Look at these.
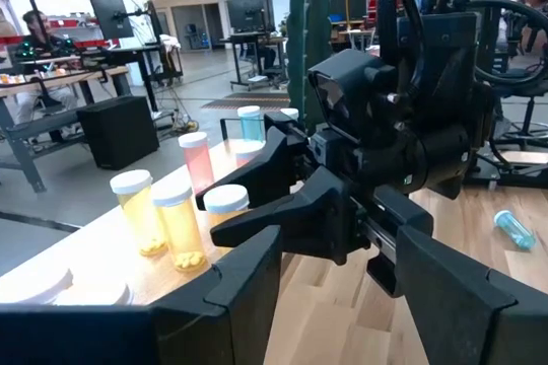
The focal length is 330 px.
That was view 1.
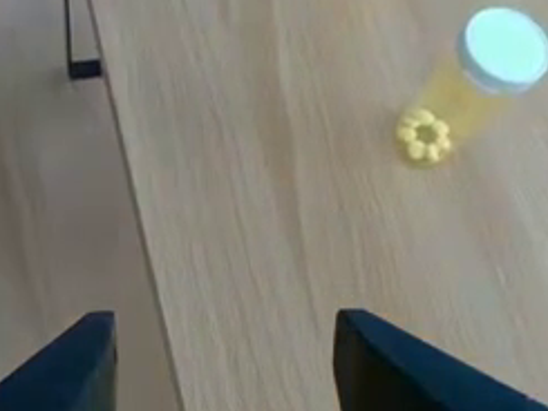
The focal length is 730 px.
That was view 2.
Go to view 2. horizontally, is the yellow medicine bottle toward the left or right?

Right

